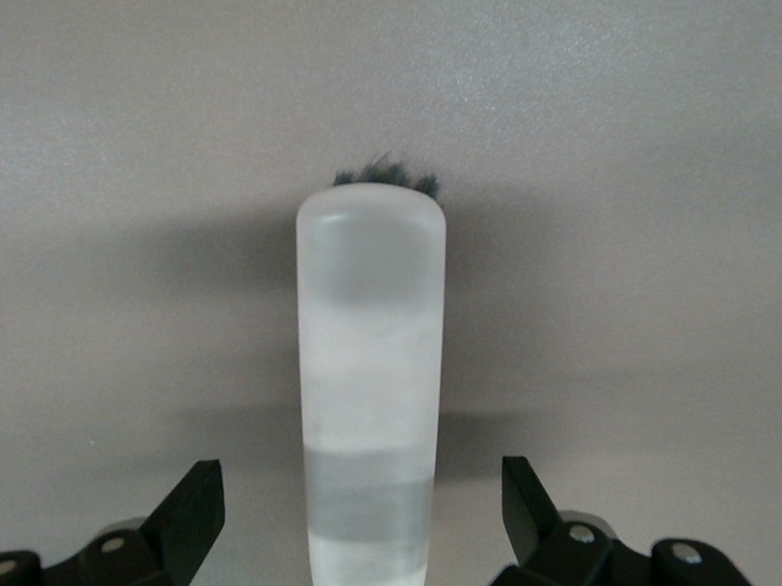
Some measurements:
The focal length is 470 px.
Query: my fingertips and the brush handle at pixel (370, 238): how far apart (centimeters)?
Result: ~8.3 centimeters
